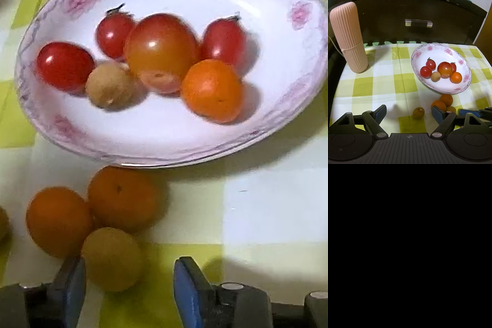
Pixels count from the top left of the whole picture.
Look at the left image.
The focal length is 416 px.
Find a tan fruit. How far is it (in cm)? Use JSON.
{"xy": [112, 259], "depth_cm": 17.4}
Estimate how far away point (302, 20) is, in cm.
20.9
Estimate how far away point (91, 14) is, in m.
0.27
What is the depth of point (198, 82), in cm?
19.3
